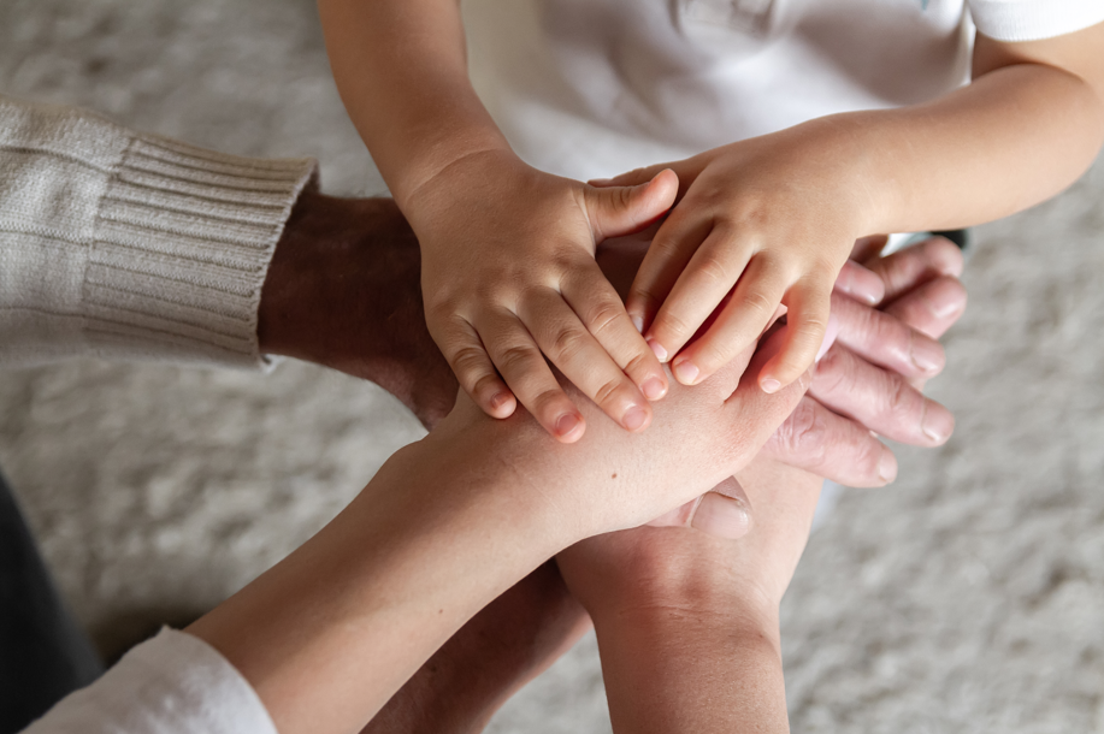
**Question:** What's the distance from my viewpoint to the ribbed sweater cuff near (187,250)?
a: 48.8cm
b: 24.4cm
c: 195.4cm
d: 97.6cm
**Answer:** a

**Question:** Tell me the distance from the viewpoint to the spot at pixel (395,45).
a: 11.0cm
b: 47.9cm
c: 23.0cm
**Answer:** b

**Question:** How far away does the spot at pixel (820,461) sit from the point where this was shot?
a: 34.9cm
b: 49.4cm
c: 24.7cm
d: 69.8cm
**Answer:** b

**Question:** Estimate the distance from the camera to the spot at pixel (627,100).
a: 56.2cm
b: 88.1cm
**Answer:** a

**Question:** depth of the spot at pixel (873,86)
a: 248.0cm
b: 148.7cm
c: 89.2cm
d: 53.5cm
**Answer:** d

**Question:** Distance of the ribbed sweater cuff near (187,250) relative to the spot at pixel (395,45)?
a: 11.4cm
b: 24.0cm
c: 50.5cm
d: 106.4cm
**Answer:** a

